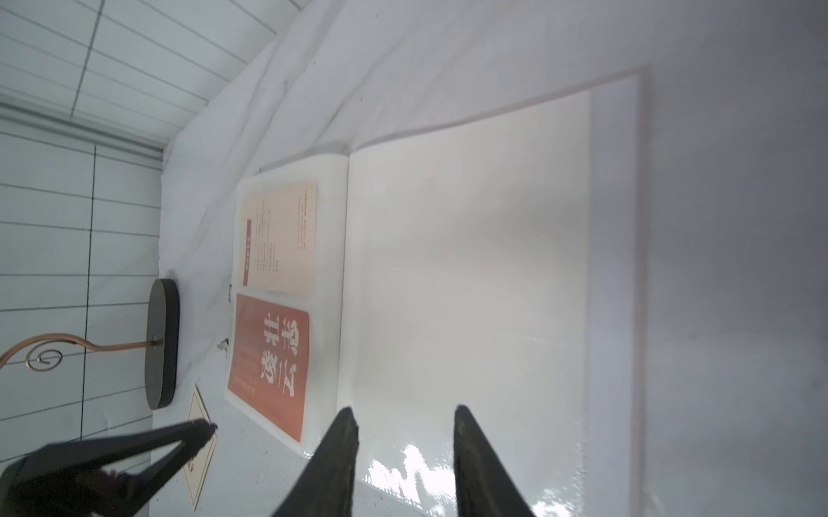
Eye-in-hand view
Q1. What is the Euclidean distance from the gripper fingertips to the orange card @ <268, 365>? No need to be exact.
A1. 23 cm

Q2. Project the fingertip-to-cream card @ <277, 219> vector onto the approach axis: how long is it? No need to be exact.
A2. 21 cm

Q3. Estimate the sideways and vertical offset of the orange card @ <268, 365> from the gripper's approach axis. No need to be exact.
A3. left by 13 cm, then down by 12 cm

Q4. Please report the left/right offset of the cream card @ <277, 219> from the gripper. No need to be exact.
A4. left by 13 cm

